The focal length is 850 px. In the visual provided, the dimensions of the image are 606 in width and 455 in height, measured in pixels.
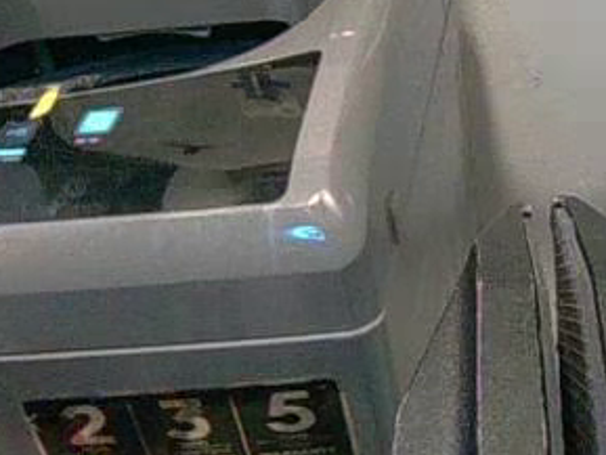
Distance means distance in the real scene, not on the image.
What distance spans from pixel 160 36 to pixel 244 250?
0.43 metres

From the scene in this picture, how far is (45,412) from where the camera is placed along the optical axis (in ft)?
1.27

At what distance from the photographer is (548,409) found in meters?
0.07

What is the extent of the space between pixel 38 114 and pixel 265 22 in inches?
11.86

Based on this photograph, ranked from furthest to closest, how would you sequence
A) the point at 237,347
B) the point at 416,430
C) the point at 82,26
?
1. the point at 82,26
2. the point at 237,347
3. the point at 416,430

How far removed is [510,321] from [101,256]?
279 mm

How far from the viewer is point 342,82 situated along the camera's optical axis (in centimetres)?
38.2

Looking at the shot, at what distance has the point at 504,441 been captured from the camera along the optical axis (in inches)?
2.84

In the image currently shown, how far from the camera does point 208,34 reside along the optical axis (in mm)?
706

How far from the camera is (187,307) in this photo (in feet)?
1.12

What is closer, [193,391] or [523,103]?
[193,391]

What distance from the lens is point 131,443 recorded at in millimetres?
389

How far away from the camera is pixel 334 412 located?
0.36 meters

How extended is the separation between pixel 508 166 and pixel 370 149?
55.7cm

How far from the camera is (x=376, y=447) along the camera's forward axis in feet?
1.22

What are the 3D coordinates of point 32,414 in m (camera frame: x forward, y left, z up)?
(0.388, 0.110, -0.076)

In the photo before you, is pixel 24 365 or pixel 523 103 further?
pixel 523 103

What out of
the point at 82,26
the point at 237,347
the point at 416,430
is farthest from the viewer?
the point at 82,26

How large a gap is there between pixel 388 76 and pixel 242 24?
0.31 meters

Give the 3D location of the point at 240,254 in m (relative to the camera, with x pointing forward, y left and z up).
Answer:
(0.331, 0.023, -0.009)

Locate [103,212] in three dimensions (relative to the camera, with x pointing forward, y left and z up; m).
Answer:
(0.355, 0.078, 0.007)

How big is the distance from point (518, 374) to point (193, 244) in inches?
10.48
